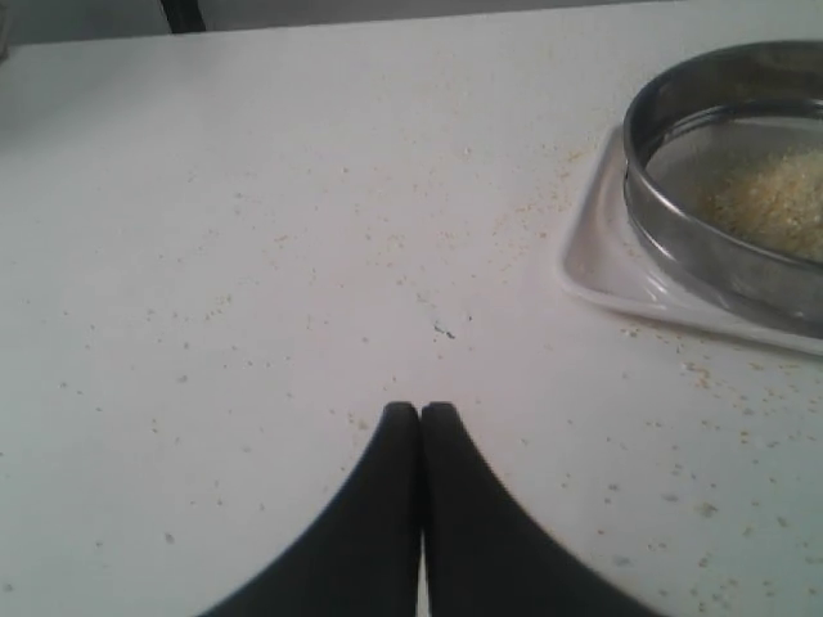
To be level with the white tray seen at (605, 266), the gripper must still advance nine inches.
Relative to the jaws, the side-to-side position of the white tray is four inches to the right.
